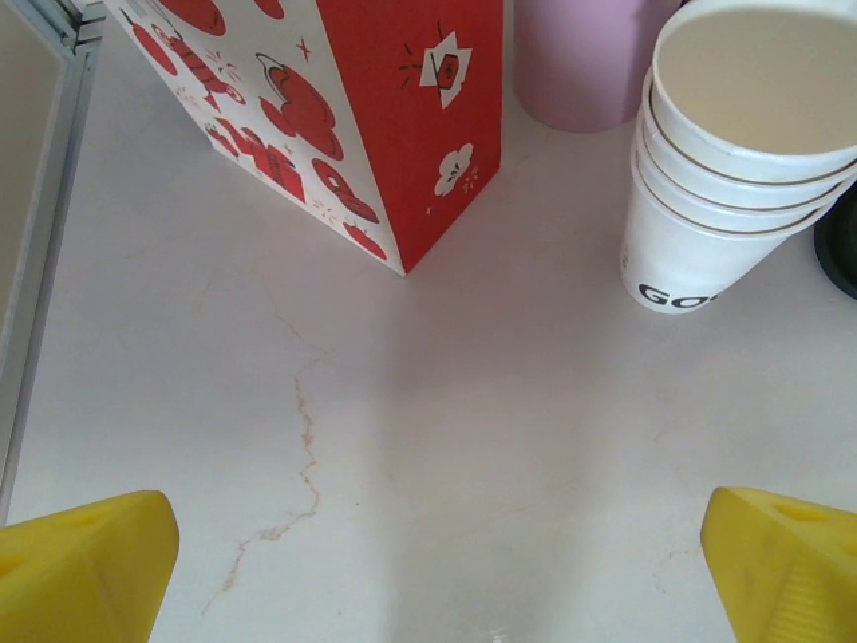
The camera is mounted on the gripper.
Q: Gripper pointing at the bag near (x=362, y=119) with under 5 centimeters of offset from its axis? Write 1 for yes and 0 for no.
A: 0
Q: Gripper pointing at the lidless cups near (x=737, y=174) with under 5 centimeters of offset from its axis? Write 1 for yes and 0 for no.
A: 0
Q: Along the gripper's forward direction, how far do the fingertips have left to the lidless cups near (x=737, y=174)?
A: roughly 4.8 inches
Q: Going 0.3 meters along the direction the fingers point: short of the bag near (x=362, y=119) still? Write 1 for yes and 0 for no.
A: 0
